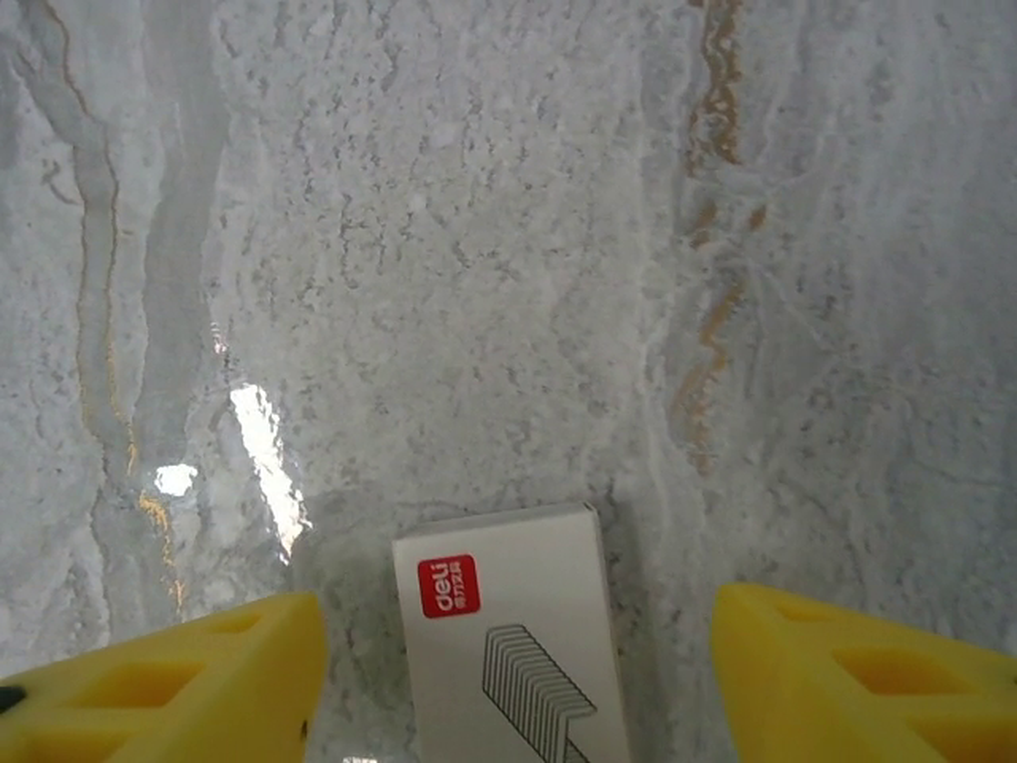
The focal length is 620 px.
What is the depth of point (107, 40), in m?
0.114
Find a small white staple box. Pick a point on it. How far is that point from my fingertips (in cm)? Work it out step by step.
Where the fingertips would meet: pixel (517, 617), depth ≈ 9.3 cm
Small white staple box: pixel (502, 592), depth ≈ 9.1 cm
Forward = object depth − fingertip depth = 9.1 − 9.3 = -0.2 cm
Right of the fingertips ≈ -0.2 cm
Down from the fingertips ≈ -0.5 cm
Straight-line distance = √(forward² + right² + down²) = √((-0.2)² + (-0.2)² + (-0.5)²) = 0.6 cm
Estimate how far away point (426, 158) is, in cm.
11.1
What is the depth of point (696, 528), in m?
0.105
